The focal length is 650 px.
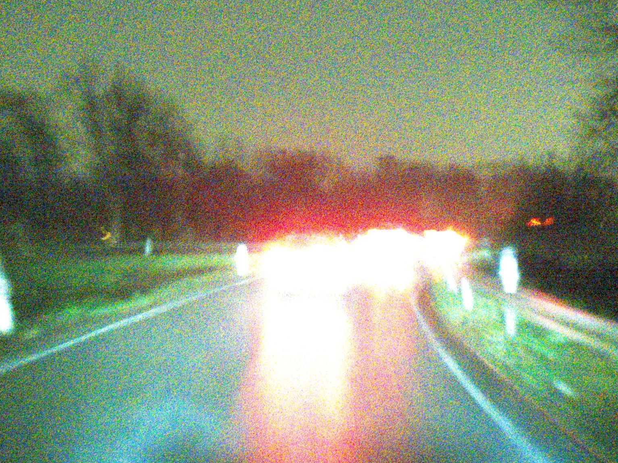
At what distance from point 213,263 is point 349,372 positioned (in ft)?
93.8

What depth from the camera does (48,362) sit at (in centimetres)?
781

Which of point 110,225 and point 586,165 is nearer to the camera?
point 586,165

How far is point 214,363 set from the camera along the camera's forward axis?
7.72 meters

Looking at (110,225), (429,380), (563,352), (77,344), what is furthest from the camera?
(110,225)

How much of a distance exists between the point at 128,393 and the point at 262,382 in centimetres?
137

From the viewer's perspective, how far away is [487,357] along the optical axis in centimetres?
840

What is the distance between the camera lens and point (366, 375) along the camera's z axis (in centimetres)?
727

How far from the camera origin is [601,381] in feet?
21.3

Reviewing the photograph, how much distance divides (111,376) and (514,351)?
4.97 m

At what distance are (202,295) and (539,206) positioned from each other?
1277cm

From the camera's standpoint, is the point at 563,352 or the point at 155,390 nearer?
the point at 155,390

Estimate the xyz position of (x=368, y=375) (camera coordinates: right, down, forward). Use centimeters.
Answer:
(65, 151, 720)

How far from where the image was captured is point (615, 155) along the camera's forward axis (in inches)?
946

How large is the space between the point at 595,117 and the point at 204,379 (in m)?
9.63

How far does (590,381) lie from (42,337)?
721cm

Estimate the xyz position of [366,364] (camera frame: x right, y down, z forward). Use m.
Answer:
(0.69, 1.53, 7.87)

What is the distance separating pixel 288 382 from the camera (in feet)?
22.8

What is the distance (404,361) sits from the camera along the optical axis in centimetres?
802

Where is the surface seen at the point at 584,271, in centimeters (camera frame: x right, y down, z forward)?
(549, 77, 1300)

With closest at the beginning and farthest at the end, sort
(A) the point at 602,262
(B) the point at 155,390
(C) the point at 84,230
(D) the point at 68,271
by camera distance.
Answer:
(B) the point at 155,390 < (A) the point at 602,262 < (D) the point at 68,271 < (C) the point at 84,230

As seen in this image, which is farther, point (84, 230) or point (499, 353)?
point (84, 230)

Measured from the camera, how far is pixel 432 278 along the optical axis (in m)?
21.7
